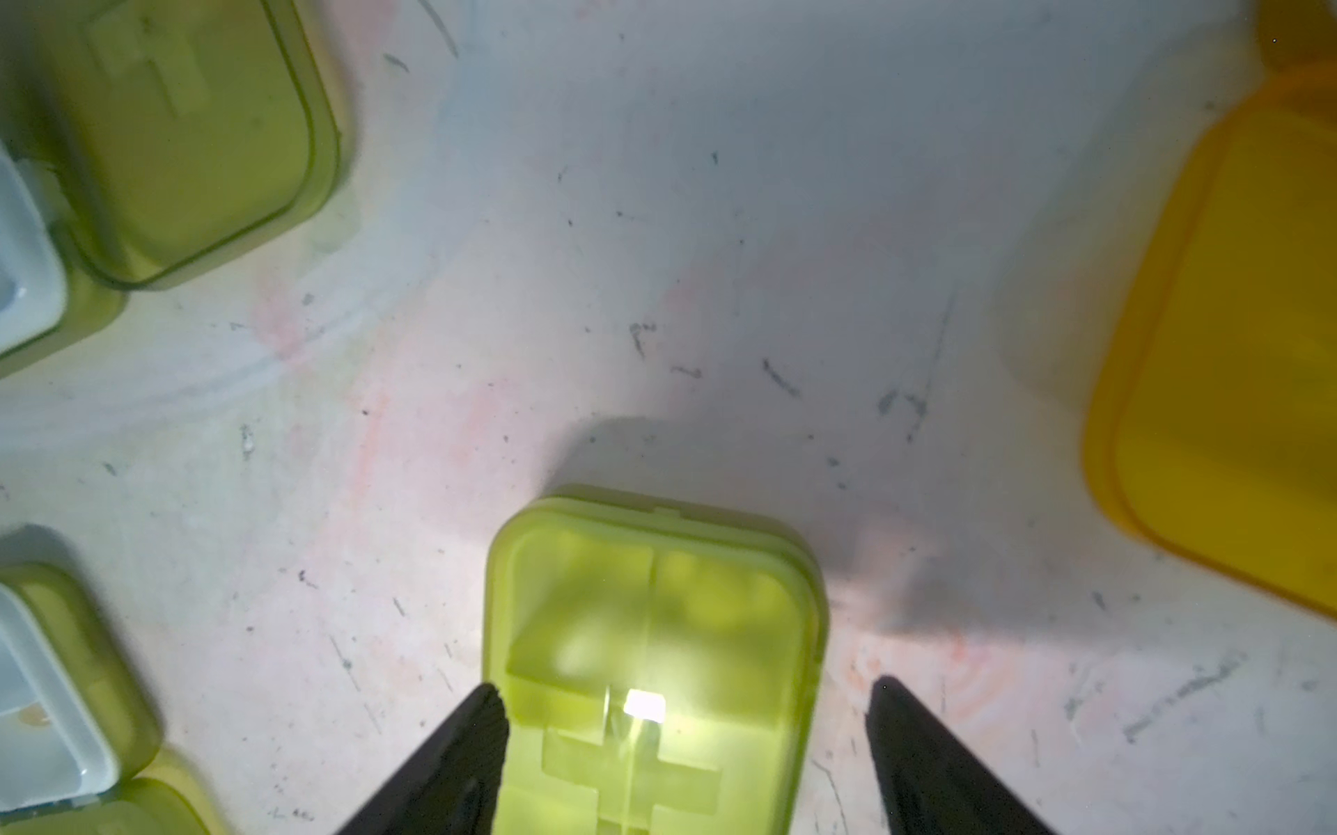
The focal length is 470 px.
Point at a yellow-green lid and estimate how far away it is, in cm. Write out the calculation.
Pixel: (657, 627)
Edges: (484, 666), (820, 666)
Size in the image = 820 - 484 = 336 px
Physical size ≈ 7.3 cm
Distance = focal length · physical size / size in the image = 470 · 7.3 / 336 = 10.2 cm
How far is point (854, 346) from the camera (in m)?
0.097
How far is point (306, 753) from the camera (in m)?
0.144
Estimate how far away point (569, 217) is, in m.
0.100
